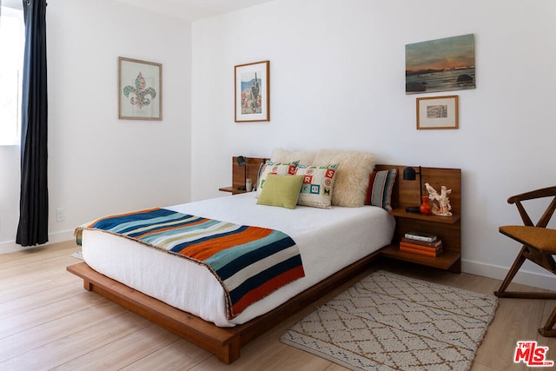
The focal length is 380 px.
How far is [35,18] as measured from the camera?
3484 mm

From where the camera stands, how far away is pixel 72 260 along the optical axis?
3.42 m

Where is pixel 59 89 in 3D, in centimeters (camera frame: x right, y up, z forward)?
(-223, 98, 384)

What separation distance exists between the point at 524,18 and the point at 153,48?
12.7 ft

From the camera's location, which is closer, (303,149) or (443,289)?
(443,289)

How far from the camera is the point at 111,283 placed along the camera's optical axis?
8.07 feet

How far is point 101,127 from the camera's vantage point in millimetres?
4184

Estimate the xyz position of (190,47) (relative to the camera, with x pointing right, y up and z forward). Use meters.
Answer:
(-1.17, 1.85, 5.04)

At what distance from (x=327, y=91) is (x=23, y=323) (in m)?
3.13

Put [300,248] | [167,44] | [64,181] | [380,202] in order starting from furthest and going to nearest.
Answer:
[167,44] > [64,181] > [380,202] > [300,248]

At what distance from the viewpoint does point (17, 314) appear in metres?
2.38

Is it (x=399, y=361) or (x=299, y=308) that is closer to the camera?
(x=399, y=361)

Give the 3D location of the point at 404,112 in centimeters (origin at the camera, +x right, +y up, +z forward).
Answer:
(113, 65, 335)

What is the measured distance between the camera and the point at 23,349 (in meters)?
1.99

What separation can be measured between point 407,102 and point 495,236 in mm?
1328

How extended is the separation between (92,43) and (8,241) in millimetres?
2203

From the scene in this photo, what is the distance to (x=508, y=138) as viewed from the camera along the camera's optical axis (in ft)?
9.43

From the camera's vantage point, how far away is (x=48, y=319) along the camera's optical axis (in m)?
2.32

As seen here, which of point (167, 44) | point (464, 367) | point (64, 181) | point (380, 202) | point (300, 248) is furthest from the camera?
point (167, 44)

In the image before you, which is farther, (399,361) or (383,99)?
(383,99)

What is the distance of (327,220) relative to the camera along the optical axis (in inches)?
107

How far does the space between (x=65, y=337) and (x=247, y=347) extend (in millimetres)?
1031

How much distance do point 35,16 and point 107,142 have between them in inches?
53.4
